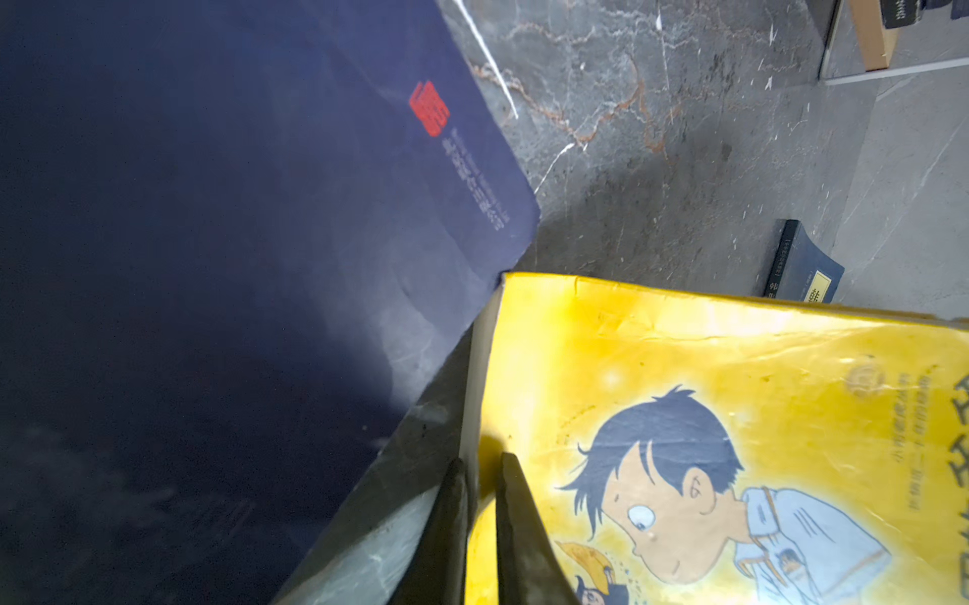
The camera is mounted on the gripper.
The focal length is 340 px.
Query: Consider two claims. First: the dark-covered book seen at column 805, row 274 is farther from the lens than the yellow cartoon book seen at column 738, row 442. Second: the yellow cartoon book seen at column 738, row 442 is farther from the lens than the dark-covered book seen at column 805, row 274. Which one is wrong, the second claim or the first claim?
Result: the second claim
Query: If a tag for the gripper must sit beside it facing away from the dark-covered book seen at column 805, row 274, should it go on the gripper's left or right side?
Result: left
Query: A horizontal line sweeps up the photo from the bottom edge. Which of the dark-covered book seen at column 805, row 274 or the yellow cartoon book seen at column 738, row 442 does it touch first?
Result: the yellow cartoon book
